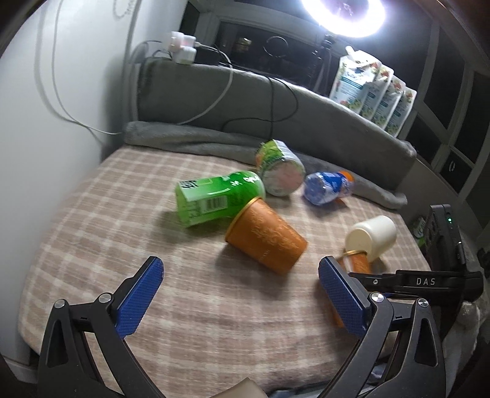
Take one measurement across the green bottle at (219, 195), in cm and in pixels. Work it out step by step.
Real size ≈ 5.5 cm
Edge pixels: (216, 176), (224, 216)
Size in the image = √((224 − 216)² + (216 − 176)²) = 41 px
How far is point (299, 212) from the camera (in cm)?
33.9
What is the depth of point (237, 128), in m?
0.414
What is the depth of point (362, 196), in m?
0.456
